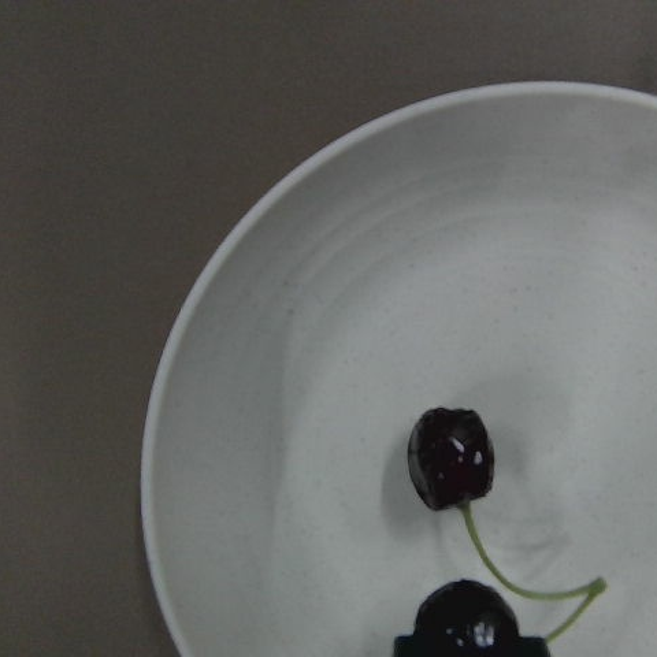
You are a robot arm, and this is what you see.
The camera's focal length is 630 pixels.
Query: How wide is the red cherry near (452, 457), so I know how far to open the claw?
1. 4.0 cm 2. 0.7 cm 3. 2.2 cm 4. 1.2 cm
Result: 3
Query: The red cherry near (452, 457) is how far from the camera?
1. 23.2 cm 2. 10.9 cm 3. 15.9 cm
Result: 3
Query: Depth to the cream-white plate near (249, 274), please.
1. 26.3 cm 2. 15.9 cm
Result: 2
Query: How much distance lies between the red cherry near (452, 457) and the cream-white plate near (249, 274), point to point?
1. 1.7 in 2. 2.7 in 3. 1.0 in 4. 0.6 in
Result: 2
